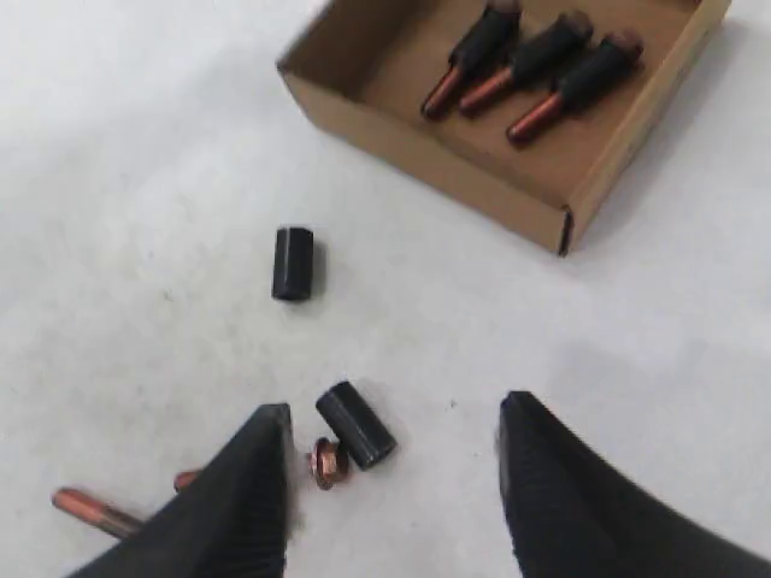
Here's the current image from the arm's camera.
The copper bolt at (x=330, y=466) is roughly 1.6 centimetres across.
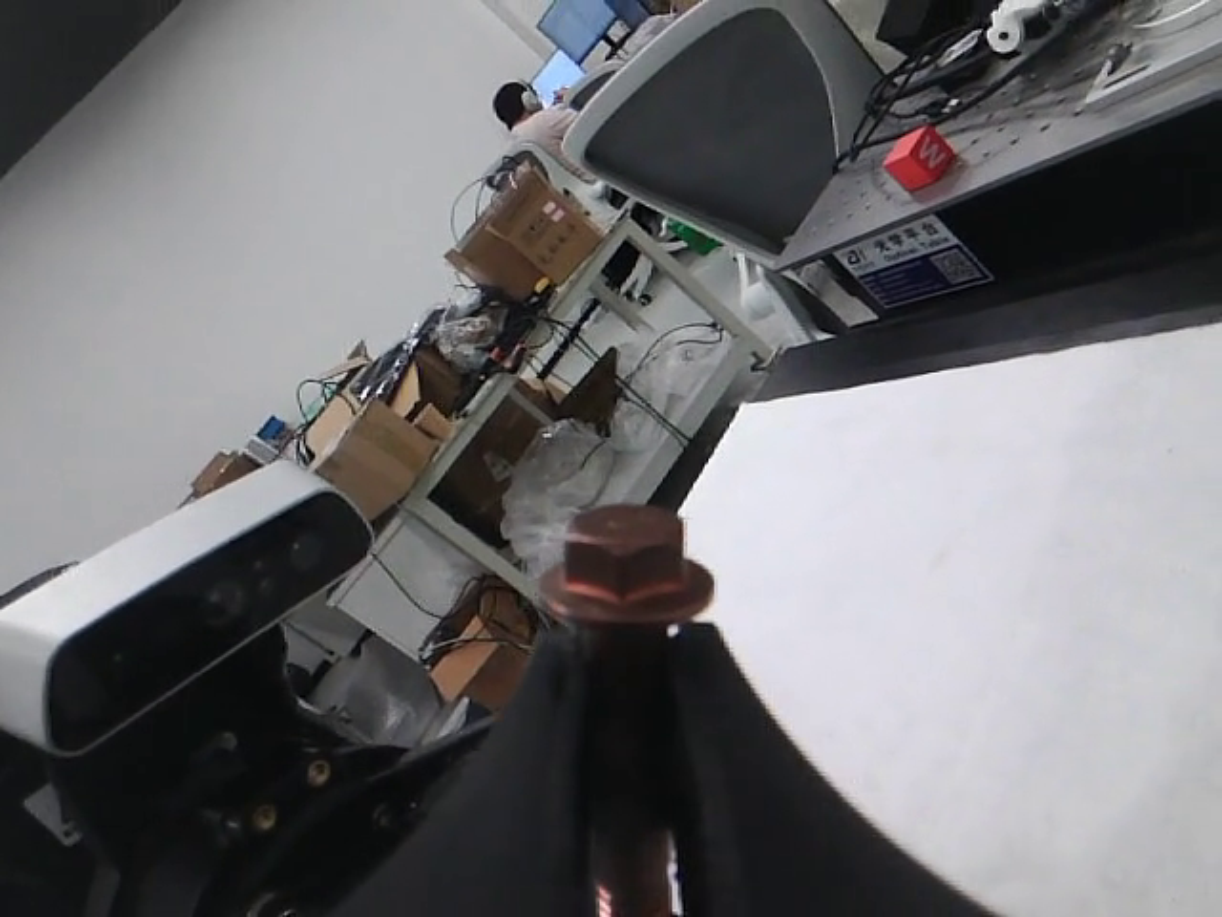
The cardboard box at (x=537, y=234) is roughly 26.7 centimetres across.
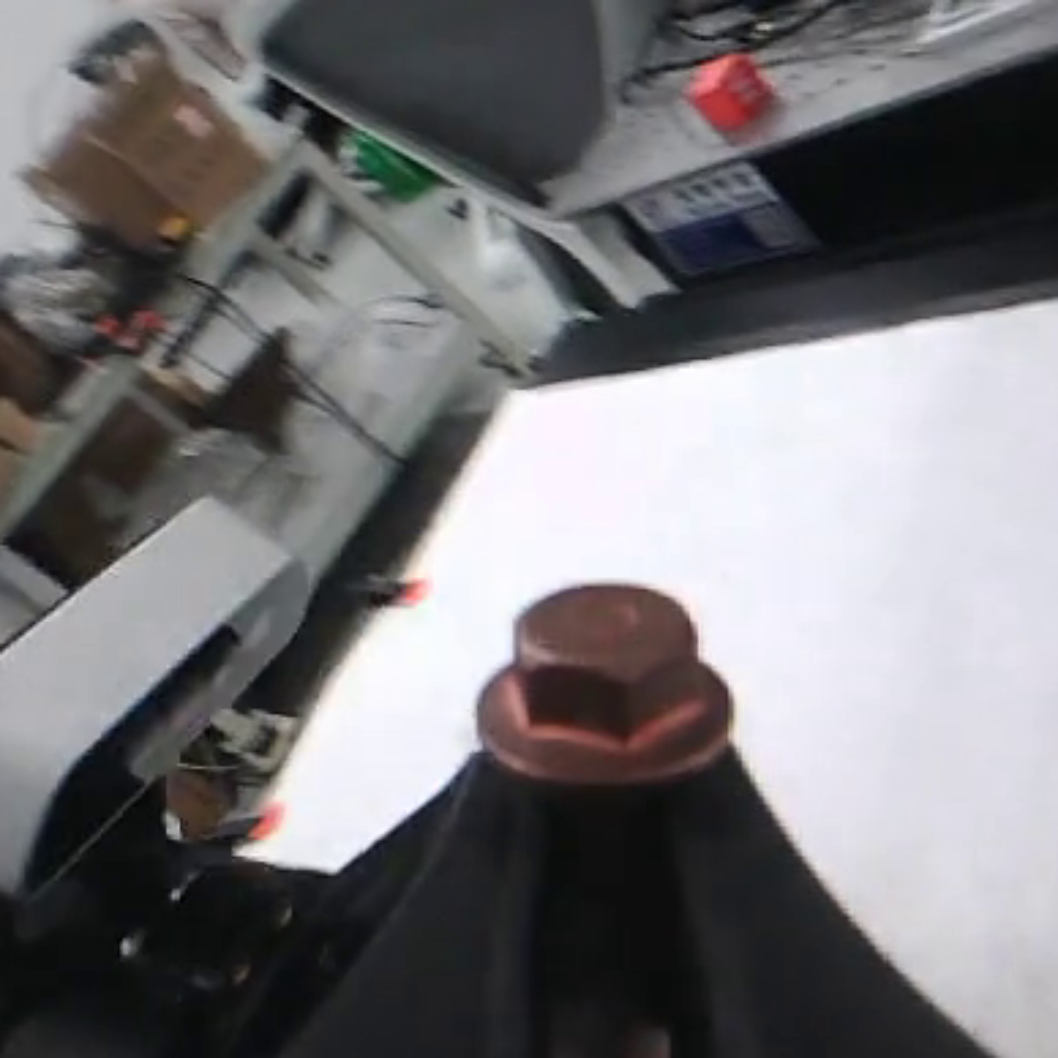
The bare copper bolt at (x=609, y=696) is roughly 1.8 centimetres across.
